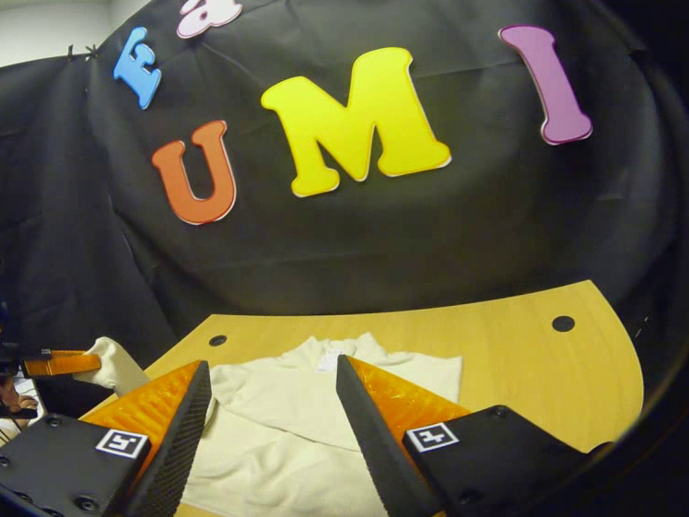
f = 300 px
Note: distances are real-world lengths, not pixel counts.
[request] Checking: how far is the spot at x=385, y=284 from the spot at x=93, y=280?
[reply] approx 38.4 in
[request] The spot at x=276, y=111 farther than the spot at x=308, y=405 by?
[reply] Approximately 5.5 in.
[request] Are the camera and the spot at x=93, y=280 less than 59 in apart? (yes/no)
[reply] yes
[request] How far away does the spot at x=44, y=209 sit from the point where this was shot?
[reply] 23.8 in from the camera.
